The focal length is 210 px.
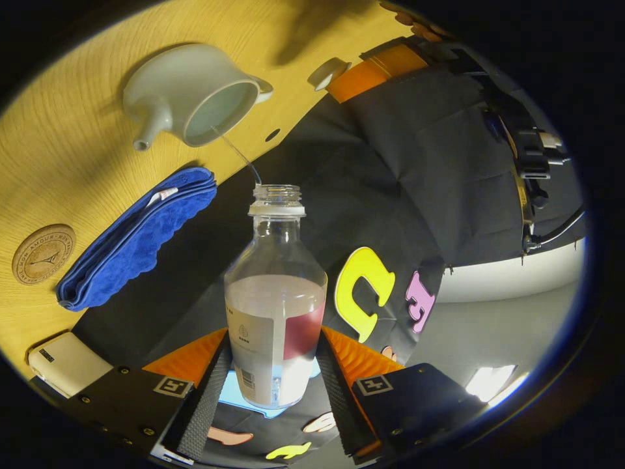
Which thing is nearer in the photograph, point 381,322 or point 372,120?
point 372,120

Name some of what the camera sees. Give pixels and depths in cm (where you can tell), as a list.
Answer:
- clear water bottle [275,306]
- teapot [193,90]: 6.3 cm

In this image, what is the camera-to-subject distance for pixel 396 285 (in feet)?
2.644

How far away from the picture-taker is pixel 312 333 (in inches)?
3.99

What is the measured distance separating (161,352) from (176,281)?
0.695 feet

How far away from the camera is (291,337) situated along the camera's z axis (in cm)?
9.2

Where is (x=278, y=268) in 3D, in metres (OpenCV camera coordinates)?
(-0.015, 0.018, 0.095)

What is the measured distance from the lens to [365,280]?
27.94 inches

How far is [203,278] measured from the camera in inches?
17.11

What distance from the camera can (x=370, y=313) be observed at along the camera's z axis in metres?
0.700

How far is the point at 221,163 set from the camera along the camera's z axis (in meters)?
0.386

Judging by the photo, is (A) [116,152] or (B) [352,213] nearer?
(A) [116,152]

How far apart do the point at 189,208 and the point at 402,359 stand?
3.824 ft

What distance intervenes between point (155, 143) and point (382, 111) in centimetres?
71.6

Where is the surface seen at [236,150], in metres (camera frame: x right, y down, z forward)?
(-0.153, -0.205, 0.392)

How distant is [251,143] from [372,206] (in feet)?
1.636

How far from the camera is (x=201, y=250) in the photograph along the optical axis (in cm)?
45.2

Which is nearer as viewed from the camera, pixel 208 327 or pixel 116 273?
pixel 116 273
